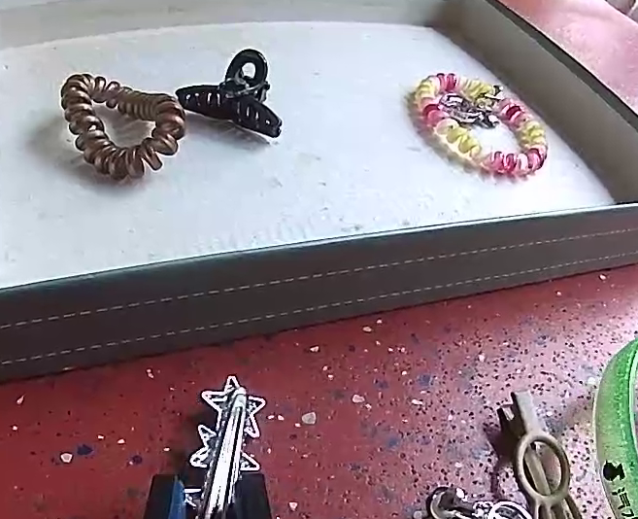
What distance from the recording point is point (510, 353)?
18.4 cm

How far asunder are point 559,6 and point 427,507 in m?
0.495

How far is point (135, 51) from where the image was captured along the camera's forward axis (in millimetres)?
273

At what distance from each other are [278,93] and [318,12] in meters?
0.099

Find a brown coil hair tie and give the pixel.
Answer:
(119, 126)

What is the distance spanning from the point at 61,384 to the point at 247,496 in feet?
0.230

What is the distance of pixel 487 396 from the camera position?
0.170 meters

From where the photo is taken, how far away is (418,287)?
0.180 m

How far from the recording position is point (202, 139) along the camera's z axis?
0.736ft

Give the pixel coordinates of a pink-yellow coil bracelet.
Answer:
(477, 123)

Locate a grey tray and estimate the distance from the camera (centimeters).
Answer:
(302,296), 16.0 centimeters

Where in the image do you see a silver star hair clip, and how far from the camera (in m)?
(226, 452), 0.131 m

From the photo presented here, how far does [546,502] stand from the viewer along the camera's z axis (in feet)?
0.471

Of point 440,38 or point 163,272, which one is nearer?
point 163,272

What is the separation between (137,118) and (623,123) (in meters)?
0.224

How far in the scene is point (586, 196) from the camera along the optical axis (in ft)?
0.829

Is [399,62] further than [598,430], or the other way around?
[399,62]

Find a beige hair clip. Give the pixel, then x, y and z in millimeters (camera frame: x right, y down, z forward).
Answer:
[545,501], at (63, 61, 144)

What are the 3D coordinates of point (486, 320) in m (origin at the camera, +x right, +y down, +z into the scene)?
(0.056, 0.019, 0.192)

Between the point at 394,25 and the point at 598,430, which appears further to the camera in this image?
the point at 394,25

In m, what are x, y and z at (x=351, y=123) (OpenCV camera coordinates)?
(0.015, -0.057, 0.250)

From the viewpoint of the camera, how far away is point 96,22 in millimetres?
279
